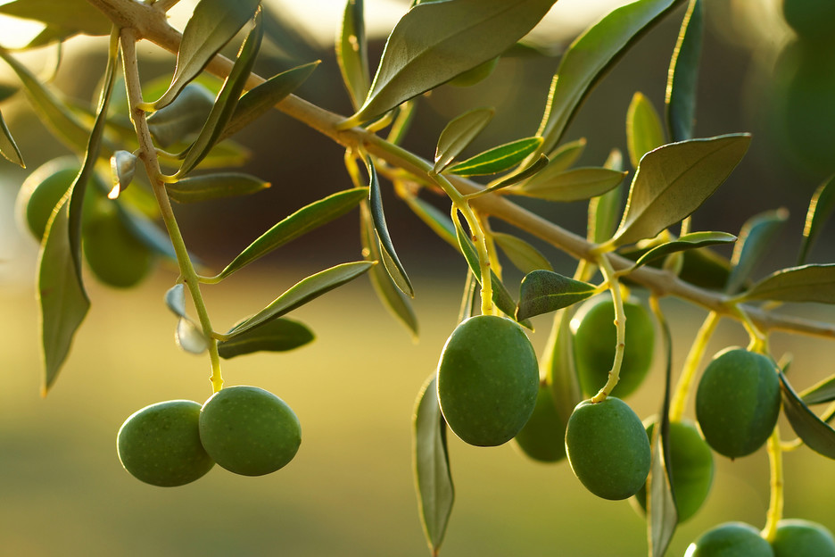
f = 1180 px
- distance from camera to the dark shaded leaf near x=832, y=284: 22 cm.
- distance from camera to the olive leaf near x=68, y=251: 22 cm.
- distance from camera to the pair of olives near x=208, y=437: 19 cm.
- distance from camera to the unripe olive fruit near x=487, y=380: 18 cm.
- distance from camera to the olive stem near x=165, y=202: 19 cm.
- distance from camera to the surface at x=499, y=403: 18 cm.
